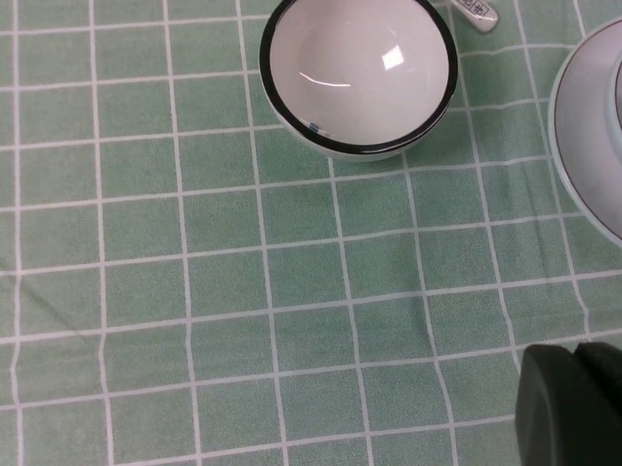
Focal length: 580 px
Prompt: In terms of depth, which comes first from the camera: the surface at (195, 377) or the surface at (602, 391)?
Response: The surface at (602, 391).

Prompt: Give the depth of the surface at (611, 63) relative to the camera.
Response: Approximately 0.382m.

Prompt: What is the distance between the camera and the surface at (308, 347)?
Response: Approximately 0.346m.

Prompt: Does the surface at (523, 44) lie beyond 0.8m of the camera? (yes/no)
Response: No.

Prompt: So how far away from us is the surface at (409, 213) in this picture?
Response: Approximately 0.367m.

Prompt: Depth reading at the surface at (234, 40)?
Response: Approximately 0.395m.

Prompt: What's the distance between the surface at (308, 347) and the surface at (602, 391)?
Response: Approximately 0.258m.

Prompt: For the log: distance between the surface at (409, 213) and the surface at (611, 63)?
Response: Approximately 0.171m.

